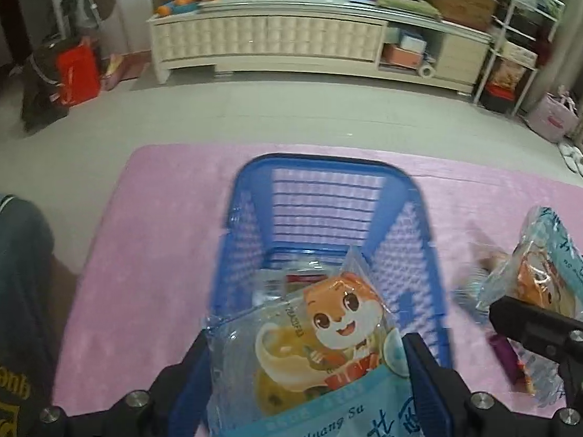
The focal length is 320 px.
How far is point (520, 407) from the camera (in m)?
0.293
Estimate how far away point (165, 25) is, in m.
1.127
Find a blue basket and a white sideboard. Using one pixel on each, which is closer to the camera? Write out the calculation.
Blue basket: pixel (292, 207), depth: about 34.8 cm
White sideboard: pixel (245, 31), depth: about 121.5 cm
Depths: 34.8 < 121.5
Answer: blue basket
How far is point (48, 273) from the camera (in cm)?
51.6
